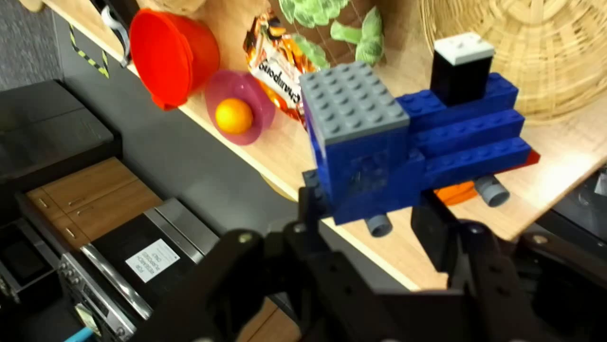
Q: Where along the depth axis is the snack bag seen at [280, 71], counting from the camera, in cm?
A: The camera is 45.3 centimeters from the snack bag seen at [280, 71].
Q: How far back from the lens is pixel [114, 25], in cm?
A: It's roughly 61.3 centimeters from the lens.
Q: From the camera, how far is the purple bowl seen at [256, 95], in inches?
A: Roughly 19.4 inches from the viewpoint.
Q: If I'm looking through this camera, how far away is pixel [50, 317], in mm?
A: 2562 millimeters or so.
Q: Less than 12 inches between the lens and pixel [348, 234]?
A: No
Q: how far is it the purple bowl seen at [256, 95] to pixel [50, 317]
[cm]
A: ~298.4 centimeters
